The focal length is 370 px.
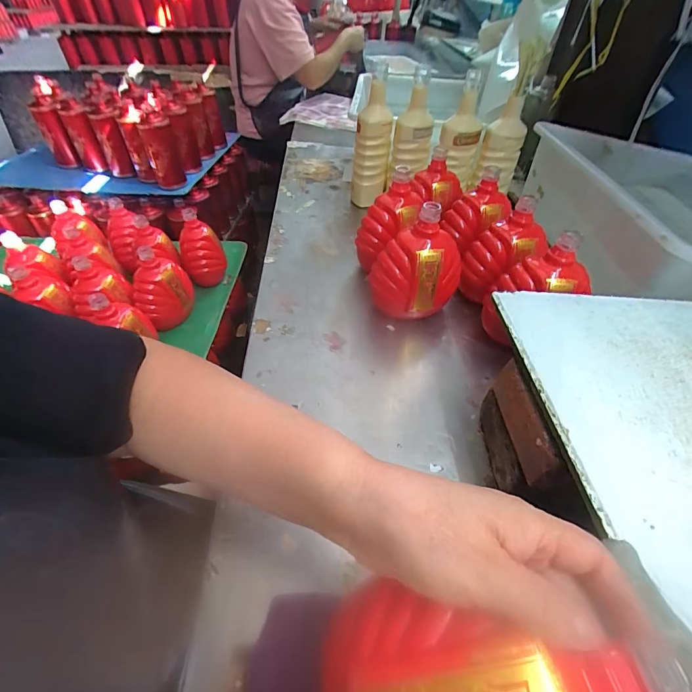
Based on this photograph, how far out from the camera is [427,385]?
0.490 m

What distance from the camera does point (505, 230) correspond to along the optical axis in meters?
0.543

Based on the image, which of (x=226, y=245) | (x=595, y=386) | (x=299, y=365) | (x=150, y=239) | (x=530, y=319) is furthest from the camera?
(x=226, y=245)

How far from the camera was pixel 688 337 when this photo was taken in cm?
39.2

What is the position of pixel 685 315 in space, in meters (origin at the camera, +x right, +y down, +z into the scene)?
(0.393, -0.035, 0.425)

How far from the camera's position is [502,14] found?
87.6cm

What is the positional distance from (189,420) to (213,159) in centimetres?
120.0

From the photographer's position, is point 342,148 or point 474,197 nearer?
point 474,197

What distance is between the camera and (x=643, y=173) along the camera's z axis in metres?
0.772

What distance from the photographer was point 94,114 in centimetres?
93.0

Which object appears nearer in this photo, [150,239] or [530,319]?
[530,319]

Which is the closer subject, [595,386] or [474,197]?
[595,386]

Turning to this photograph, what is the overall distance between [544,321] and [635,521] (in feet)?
0.683

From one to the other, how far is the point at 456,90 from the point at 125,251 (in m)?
0.882

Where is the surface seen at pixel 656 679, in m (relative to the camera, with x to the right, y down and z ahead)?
(0.133, 0.143, 0.157)

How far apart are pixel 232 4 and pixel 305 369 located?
1.160 metres

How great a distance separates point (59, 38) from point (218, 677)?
2231mm

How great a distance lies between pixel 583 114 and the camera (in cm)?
77.5

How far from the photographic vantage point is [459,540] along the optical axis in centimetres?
17.2

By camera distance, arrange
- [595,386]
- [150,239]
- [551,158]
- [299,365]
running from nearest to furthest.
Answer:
1. [595,386]
2. [299,365]
3. [551,158]
4. [150,239]

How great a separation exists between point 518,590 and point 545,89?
0.981 meters

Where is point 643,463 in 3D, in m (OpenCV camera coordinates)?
(0.227, 0.089, 0.280)

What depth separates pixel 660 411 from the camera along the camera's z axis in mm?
318
